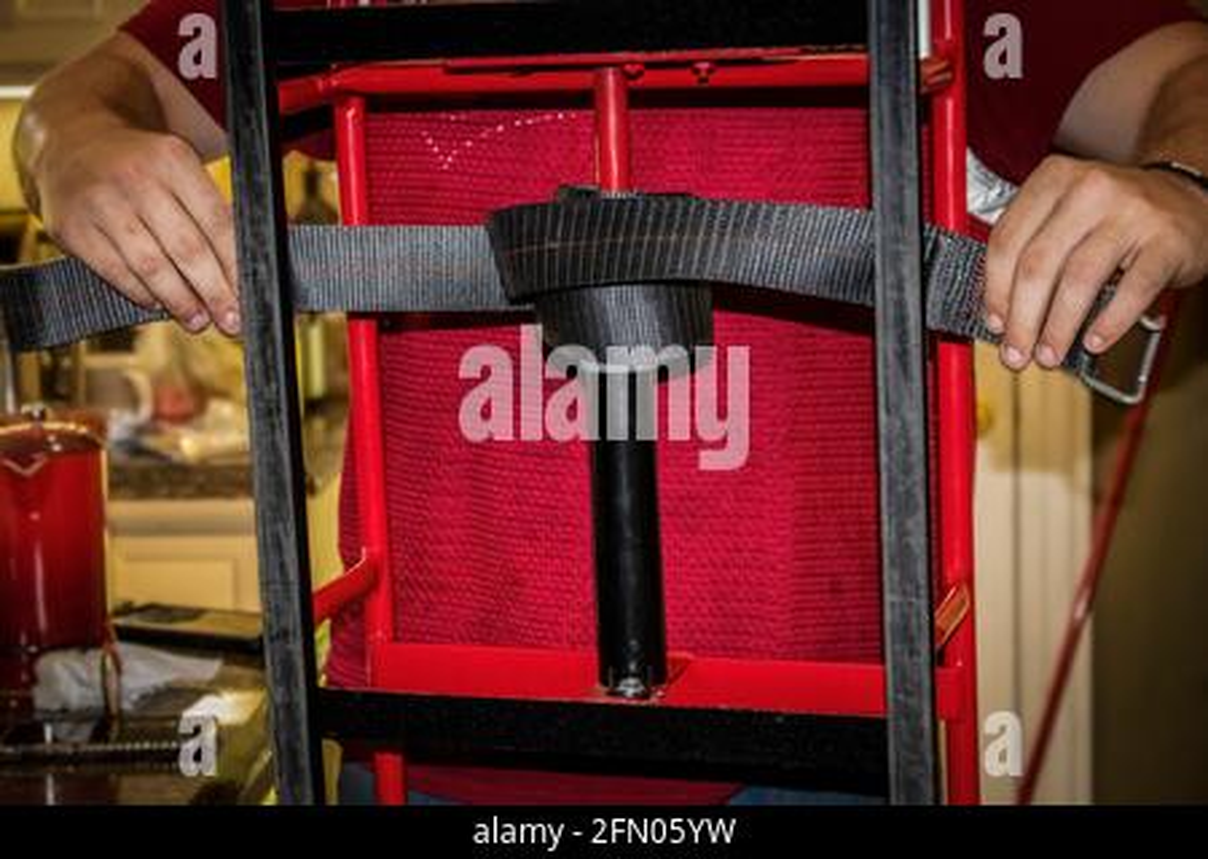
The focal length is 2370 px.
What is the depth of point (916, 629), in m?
1.197
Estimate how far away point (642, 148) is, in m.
1.606
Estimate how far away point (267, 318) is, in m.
1.243
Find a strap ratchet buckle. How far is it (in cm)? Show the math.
Position in the image: (1142, 369)
Edges: (1104, 395), (1166, 318)
Apparent size = √((1166 − 1104)² + (395 − 318)²) = 99 px
Actual size ≈ 6.4 cm
Distance from the camera = focal length × actual size / apparent size = 2370 × 6.4 / 99 = 153.2 cm
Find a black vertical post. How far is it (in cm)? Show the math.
Position in the image: (624, 471)
Edges: (608, 68), (634, 696)
Apparent size = √((634 − 608)² + (696 − 68)²) = 629 px
Actual size ≈ 34.4 cm
Distance from the camera = focal length × actual size / apparent size = 2370 × 34.4 / 629 = 129.6 cm
